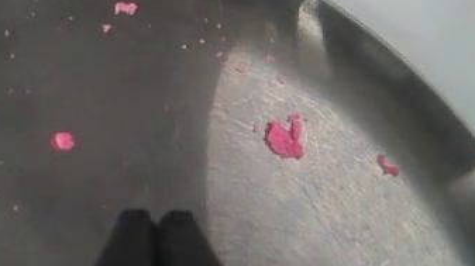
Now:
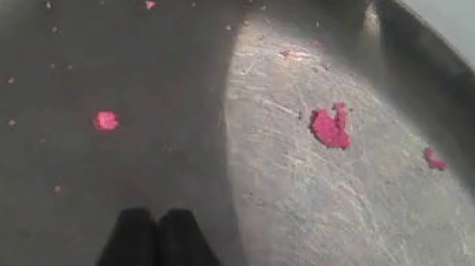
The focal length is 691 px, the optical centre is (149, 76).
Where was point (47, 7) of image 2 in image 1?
[5, 35]
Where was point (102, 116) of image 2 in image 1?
[59, 136]
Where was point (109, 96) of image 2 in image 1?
[66, 117]
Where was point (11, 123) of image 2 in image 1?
out of view
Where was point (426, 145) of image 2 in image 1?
[379, 152]
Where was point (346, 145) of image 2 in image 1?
[299, 155]
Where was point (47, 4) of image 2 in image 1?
[5, 32]
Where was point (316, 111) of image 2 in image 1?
[271, 124]
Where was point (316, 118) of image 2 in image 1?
[270, 130]
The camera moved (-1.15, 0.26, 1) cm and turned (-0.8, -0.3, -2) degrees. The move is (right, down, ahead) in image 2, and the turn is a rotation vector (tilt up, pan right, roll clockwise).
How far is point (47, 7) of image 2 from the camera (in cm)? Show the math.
Same point in image 1: (5, 35)
Lens distortion: small
With the camera's turn undone = (5, 35) rotated by (0.8, 0.3, 2) degrees = (10, 20)
Disparity in x = 10 - 47 = -37 px
Pixels from centre = 10 - 149 = -139 px
Depth = (focal length · move right - pixels from centre · move ahead) / disparity = (691 · (-1.15) - (-139) · 1) / (-37) = (-794.65 - (-139)) / (-37) = -655.65 / (-37) = 17.7 cm
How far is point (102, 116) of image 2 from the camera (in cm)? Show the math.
Same point in image 1: (59, 136)
Lens distortion: small
With the camera's turn undone = (59, 136) rotated by (0.8, 0.3, 2) degrees = (61, 123)
Disparity in x = 61 - 102 = -41 px
Pixels from centre = 61 - 149 = -88 px
Depth = (focal length · move right - pixels from centre · move ahead) / disparity = (691 · (-1.15) - (-88) · 1) / (-41) = (-794.65 - (-88)) / (-41) = -706.65 / (-41) = 17.2 cm
